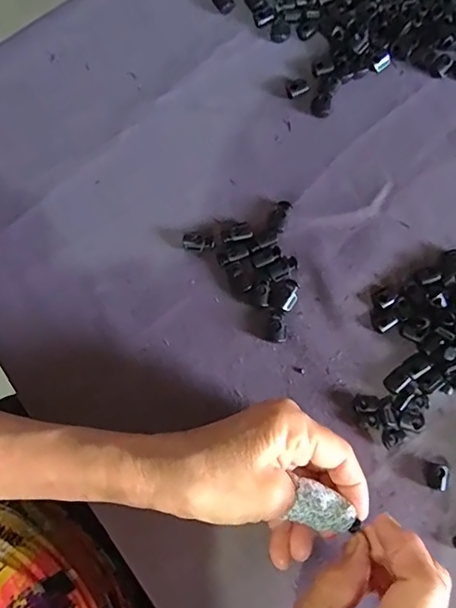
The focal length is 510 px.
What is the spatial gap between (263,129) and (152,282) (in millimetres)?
135

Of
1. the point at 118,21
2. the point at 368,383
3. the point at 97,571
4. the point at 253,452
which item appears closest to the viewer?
the point at 253,452

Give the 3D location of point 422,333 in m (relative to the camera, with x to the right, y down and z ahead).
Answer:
(0.121, 0.019, 0.311)

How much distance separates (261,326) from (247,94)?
0.172m

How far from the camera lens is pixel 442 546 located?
28.5 cm

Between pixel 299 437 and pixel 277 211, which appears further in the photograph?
pixel 277 211

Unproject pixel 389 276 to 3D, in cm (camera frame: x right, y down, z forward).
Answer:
(10.5, -1.7, 32.9)

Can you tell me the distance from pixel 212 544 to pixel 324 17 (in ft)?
1.221

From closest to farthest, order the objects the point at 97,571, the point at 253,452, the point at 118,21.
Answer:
the point at 253,452 → the point at 97,571 → the point at 118,21

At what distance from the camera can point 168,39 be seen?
38.8 centimetres

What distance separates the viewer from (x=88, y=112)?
14.69 inches

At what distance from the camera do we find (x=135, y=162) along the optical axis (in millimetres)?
368

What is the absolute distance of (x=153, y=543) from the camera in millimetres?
287

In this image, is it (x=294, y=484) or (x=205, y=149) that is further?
(x=205, y=149)

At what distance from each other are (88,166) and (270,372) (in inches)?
7.61

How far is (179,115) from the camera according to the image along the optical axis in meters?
0.371

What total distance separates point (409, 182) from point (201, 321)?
17.1 centimetres

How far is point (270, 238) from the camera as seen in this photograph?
0.337m

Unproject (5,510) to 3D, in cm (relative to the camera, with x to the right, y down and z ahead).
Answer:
(-14.1, 13.1, 31.7)

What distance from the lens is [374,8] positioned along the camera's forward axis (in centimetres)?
37.6

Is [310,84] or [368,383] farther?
[310,84]

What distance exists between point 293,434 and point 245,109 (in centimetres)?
23.7

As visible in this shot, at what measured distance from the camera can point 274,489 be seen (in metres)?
0.238
